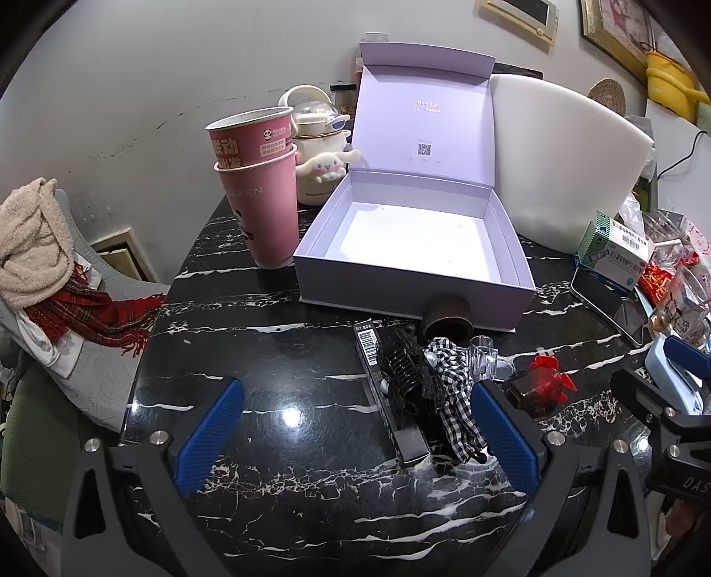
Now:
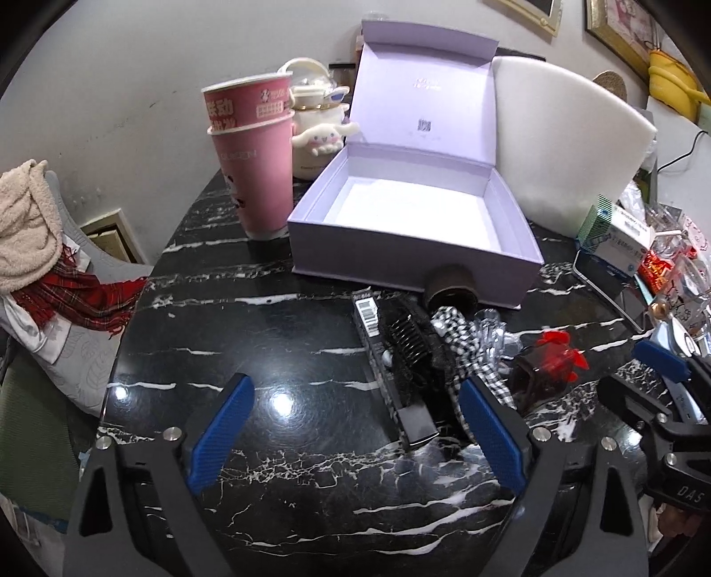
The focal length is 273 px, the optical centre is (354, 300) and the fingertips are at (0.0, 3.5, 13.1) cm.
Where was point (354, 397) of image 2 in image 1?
[356, 419]
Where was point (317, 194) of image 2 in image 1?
[320, 227]
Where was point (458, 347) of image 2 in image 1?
[449, 376]
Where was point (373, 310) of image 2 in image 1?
[373, 341]
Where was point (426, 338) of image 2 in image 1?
[419, 370]
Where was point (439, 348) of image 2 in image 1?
[430, 379]
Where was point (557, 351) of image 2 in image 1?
[547, 374]
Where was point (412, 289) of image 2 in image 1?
[411, 316]
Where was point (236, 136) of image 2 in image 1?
[242, 174]
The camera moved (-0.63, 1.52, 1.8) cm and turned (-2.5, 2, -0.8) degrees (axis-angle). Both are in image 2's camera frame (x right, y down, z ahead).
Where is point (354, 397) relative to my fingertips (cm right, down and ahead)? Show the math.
In image 1: (356, 419)
Lens distortion: small
With the camera's turn undone = (356, 419) rotated by (2.5, -2, 0.8) degrees = (345, 405)
Disparity in x = 345 - 354 = -9 px, too small to triangulate
Estimated depth ≈ 17.9 cm
Right of the camera ≈ 0.0 cm
Down from the camera ≈ 6.7 cm
From the fingertips = (right, down, depth) - fingertips = (0.0, 6.7, 17.9) - (0.0, 3.5, 13.1) = (0.0, 3.2, 4.8) cm
Would the fingertips close on that exact spot? no
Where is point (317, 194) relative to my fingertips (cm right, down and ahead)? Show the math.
In image 1: (320, 227)
Lens distortion: too large to triangulate
Estimated depth ≈ 27.6 cm
Right of the camera ≈ -3.9 cm
Down from the camera ≈ -11.4 cm
From the fingertips = (right, down, depth) - fingertips = (-3.9, -11.4, 27.6) - (0.0, 3.5, 13.1) = (-3.9, -14.9, 14.5) cm
Would the fingertips close on that exact spot? no
